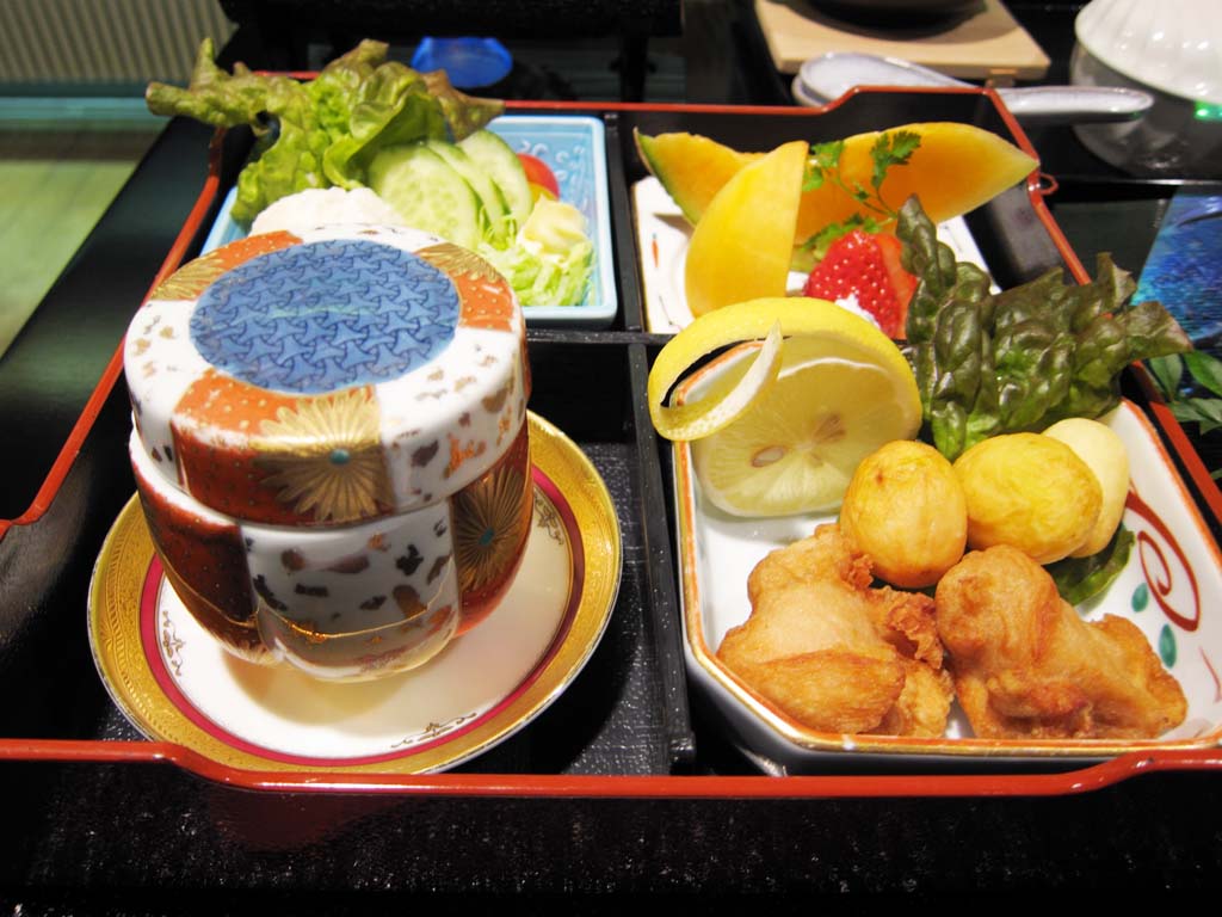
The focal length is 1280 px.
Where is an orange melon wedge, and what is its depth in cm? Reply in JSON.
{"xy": [926, 172], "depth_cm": 41.0}
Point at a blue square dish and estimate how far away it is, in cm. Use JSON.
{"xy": [575, 189], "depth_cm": 44.6}
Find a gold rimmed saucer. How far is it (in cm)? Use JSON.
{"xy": [383, 708], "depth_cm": 27.9}
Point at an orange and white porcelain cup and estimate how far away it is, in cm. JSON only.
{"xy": [334, 445], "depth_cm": 22.9}
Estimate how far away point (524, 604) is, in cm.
29.7
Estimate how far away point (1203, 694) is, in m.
0.304
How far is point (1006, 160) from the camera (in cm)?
40.4
